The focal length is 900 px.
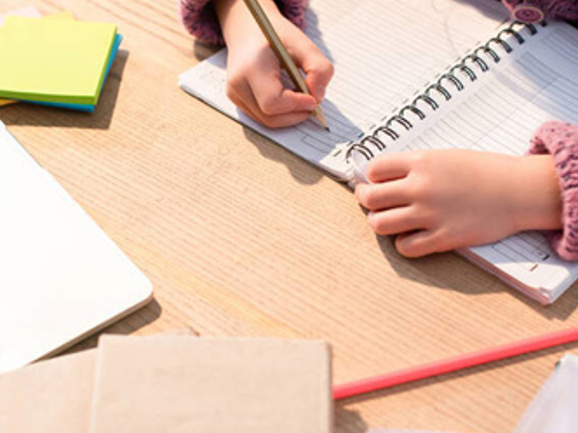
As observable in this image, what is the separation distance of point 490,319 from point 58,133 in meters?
0.35

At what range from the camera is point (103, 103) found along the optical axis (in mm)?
701

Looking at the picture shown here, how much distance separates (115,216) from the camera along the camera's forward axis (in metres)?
0.63

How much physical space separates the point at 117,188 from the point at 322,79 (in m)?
0.18

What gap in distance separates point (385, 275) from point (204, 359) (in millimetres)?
170

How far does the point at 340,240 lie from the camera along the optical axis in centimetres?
62

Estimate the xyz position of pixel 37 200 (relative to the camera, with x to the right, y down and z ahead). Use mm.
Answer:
(-172, -11, 617)

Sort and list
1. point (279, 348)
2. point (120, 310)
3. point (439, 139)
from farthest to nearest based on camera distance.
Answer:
1. point (439, 139)
2. point (120, 310)
3. point (279, 348)

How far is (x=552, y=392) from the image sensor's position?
0.53 meters

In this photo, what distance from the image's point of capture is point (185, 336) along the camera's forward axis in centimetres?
50

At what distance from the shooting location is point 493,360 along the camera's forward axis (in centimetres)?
55

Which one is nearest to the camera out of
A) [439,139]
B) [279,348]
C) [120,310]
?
[279,348]

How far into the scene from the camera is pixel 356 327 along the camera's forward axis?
567mm

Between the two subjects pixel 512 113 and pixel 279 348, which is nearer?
pixel 279 348

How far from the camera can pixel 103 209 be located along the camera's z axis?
63 centimetres

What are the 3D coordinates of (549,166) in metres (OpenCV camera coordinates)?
(0.18, -0.04, 0.62)

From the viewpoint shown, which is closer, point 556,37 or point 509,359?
point 509,359

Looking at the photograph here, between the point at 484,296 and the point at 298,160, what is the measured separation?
0.17 metres

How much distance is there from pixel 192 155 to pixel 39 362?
8.1 inches

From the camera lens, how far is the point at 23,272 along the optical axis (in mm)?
580

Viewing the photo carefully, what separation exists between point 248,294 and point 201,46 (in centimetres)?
26

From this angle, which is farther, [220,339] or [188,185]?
[188,185]

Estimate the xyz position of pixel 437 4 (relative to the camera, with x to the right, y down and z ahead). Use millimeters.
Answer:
(131, -187, 780)
